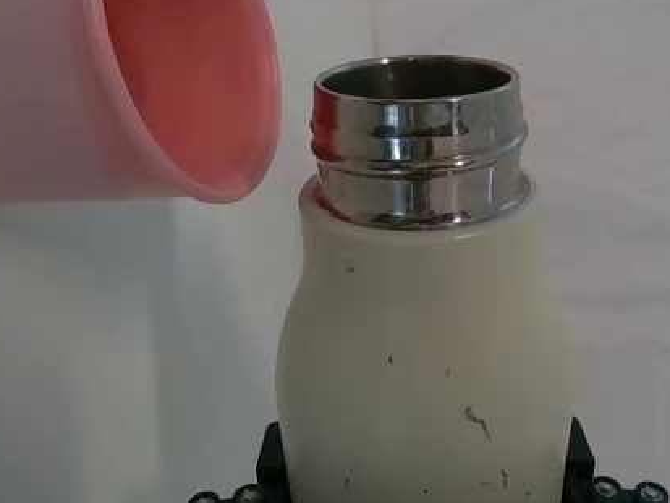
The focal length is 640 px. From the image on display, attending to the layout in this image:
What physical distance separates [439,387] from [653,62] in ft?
1.431

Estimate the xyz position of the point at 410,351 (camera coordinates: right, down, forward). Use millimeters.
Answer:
(14, 19, 120)

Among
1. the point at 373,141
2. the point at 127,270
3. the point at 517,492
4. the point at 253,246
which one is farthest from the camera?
the point at 253,246

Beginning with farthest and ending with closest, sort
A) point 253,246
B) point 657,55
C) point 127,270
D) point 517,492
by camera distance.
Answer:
point 657,55 > point 253,246 > point 127,270 > point 517,492

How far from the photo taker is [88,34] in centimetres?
10.6

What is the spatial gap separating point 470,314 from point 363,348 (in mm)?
22

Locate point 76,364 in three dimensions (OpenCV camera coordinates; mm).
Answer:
(-78, 34, 202)

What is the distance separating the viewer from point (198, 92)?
0.165 m

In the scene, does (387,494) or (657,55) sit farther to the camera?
(657,55)

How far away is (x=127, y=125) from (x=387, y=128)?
4.4 cm

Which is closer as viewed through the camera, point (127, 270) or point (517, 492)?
point (517, 492)

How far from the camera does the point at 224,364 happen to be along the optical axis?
0.911ft

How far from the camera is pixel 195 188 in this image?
124 mm

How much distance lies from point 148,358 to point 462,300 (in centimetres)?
14.9

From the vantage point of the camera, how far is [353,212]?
11.9 centimetres

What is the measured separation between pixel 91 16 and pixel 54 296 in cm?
11.3

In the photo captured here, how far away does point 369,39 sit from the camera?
53.9 centimetres

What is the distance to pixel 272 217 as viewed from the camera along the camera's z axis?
0.334 meters

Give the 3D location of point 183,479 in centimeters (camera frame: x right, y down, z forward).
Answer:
(-5.5, 8.4, 24.4)

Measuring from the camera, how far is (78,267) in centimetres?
20.7

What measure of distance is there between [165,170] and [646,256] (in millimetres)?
428

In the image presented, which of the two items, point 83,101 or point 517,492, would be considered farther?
point 517,492

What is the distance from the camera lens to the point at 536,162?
489mm
